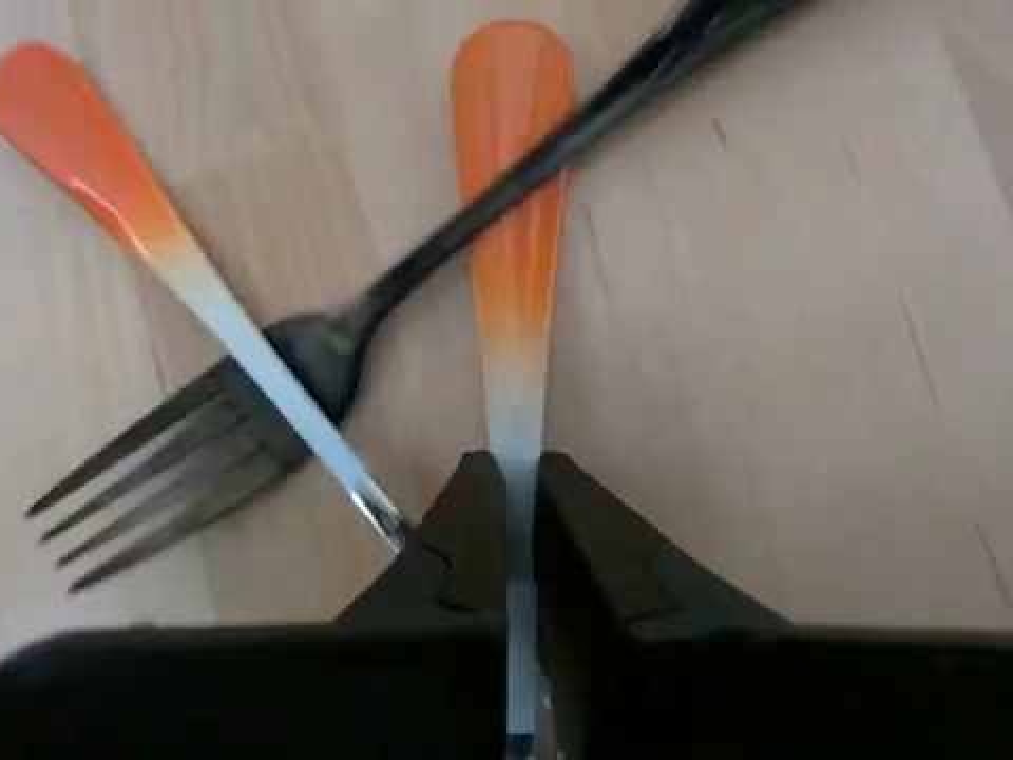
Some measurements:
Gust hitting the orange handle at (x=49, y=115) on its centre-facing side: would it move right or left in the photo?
Left.
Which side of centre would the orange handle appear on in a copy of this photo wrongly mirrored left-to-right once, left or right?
Right.
